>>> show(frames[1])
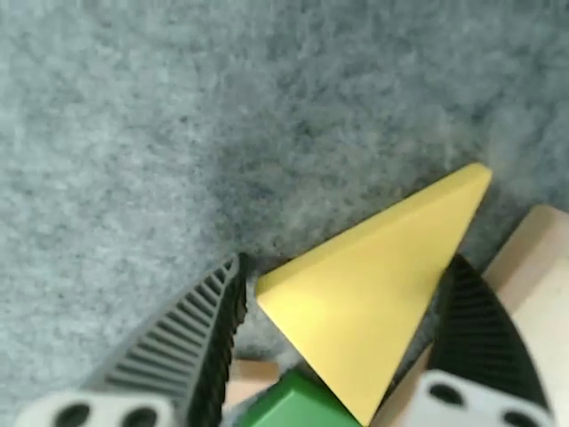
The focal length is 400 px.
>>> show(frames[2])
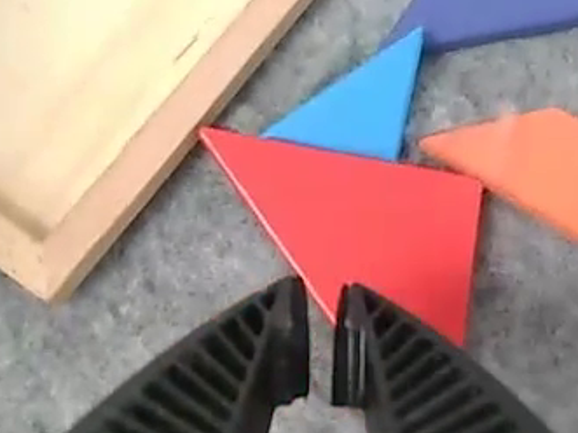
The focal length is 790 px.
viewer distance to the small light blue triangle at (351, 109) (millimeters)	186
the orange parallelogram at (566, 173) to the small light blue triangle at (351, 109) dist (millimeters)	54
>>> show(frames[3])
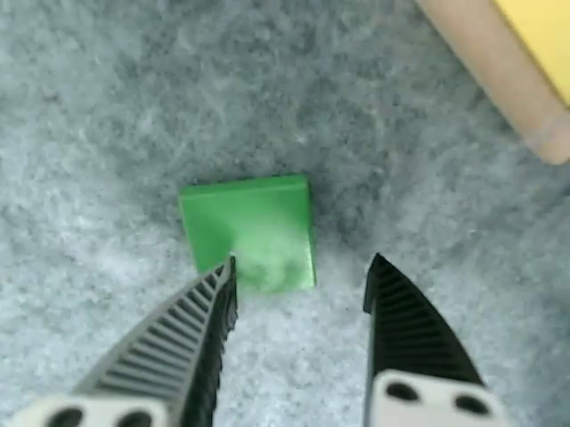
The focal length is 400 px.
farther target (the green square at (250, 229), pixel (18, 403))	pixel (18, 403)
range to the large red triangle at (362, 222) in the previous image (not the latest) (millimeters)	182
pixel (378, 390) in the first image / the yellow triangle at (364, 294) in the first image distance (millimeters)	43
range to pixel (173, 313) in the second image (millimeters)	188
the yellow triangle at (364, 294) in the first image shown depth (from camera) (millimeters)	121
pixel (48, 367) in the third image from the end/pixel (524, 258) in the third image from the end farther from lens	pixel (48, 367) in the third image from the end
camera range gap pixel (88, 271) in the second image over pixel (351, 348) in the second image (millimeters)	68
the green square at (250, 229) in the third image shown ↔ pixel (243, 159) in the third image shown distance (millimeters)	21
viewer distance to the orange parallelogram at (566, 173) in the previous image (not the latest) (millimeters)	183
